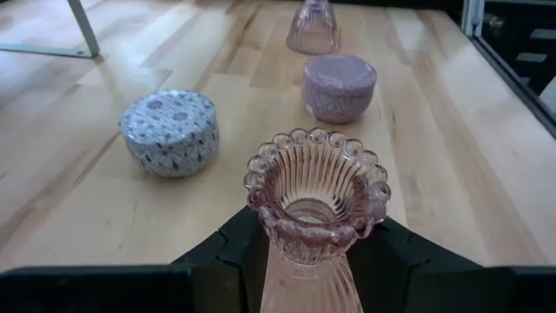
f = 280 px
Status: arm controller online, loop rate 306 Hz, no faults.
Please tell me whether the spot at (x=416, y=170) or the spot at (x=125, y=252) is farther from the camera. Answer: The farther one is the spot at (x=416, y=170).
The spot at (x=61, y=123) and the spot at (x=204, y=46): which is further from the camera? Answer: Probably the spot at (x=204, y=46).
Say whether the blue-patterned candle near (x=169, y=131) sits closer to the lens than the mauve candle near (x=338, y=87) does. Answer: Yes.
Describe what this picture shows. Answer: A black gripper is at a pinkish ribbed glass piece with a beaded rim, with a patterned round container, a mauve round object and another glass piece further back on a wooden table.
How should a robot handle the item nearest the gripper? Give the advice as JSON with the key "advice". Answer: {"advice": "Grip it gently and evenly, move it slowly, and set it down softly, since it looks like glass and could chip or break."}
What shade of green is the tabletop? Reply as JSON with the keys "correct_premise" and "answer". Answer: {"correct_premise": false, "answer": "The tabletop isn't green; it is light brown wood."}
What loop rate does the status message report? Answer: The reported loop rate is 306 Hz.
